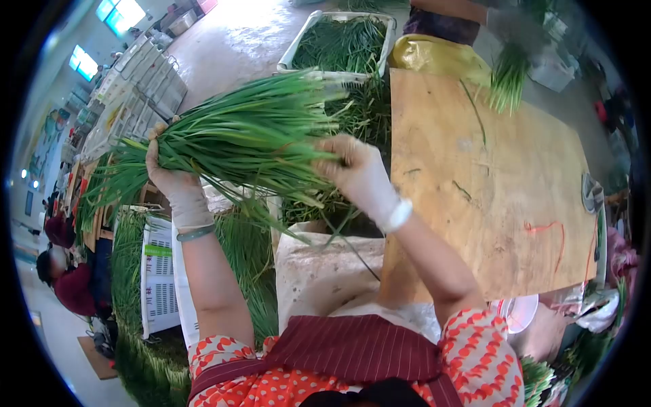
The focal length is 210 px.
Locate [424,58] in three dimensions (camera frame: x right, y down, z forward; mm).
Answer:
(366, -545, 583)

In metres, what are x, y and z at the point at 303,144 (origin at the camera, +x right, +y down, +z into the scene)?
(-0.028, -0.066, 0.228)

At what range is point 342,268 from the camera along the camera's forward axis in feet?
1.328

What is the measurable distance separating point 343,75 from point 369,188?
0.672 meters

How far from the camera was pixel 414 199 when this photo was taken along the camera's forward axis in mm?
390

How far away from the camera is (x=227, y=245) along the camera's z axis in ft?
2.401

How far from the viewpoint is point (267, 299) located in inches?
26.02

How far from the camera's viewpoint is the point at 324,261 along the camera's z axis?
0.428m

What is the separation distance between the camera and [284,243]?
0.482m

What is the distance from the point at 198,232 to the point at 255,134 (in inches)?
6.29

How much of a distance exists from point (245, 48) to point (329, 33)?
1182mm

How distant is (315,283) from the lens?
0.403 m

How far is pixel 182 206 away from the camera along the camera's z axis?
9.33 inches

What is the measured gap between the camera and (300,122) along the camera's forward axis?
0.292 metres

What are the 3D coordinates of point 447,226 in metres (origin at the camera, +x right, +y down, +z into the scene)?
(0.239, 0.048, 0.364)
